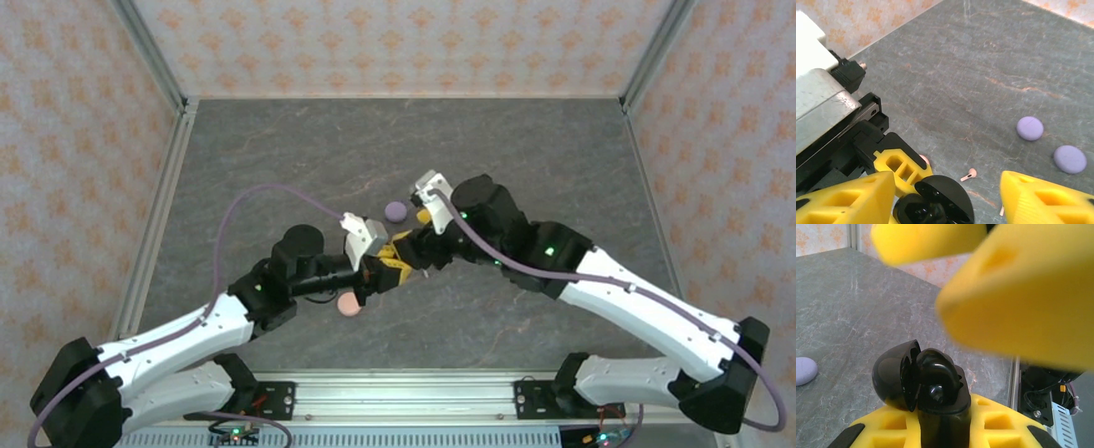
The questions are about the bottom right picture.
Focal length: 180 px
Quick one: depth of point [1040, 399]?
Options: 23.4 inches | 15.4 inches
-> 15.4 inches
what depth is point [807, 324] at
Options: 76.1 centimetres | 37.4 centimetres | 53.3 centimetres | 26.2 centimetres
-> 37.4 centimetres
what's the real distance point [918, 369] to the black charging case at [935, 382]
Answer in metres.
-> 0.008 metres
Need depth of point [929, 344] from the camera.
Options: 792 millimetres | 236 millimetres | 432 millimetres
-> 432 millimetres
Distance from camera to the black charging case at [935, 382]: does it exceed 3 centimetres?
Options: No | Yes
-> Yes
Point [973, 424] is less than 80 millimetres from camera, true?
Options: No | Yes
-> Yes
